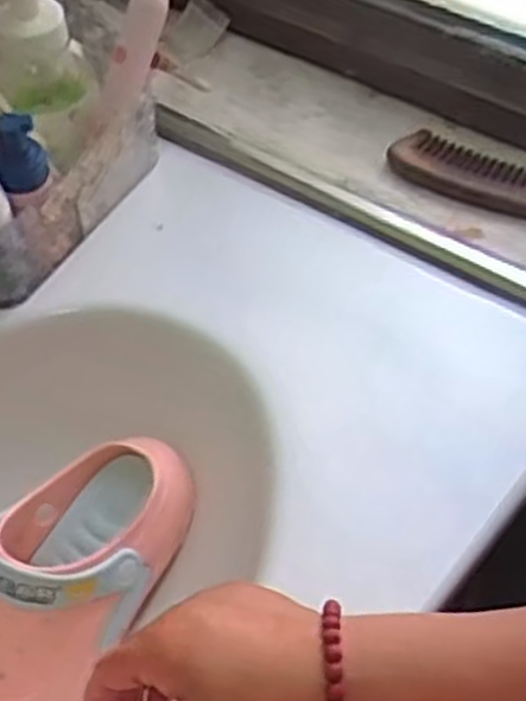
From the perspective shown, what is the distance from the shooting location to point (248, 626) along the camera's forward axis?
1.315ft

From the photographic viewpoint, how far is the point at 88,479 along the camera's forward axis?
0.588 metres

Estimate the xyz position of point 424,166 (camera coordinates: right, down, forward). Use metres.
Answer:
(0.102, -0.114, 0.645)

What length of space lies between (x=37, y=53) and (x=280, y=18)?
0.197m

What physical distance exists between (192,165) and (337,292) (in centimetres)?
16.4

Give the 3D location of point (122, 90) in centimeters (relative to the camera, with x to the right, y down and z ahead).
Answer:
(-9.4, -16.8, 65.1)

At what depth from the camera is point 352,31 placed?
70.3cm

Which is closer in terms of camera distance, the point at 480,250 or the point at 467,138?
the point at 480,250

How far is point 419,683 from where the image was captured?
37.9cm

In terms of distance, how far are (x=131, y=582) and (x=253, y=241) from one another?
0.241m

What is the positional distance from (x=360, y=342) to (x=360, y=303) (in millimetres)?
25

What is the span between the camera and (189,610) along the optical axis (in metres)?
0.412

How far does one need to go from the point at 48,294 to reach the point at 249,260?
0.436 ft

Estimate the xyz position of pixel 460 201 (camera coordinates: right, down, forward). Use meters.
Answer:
(0.122, -0.090, 0.630)

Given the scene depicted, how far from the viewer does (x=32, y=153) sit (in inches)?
23.21

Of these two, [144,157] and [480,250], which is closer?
[480,250]

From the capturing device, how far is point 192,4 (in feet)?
2.526

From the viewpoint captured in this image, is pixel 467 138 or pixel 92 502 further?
pixel 467 138

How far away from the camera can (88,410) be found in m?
0.615

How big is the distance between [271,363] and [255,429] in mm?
43

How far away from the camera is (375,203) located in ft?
2.089
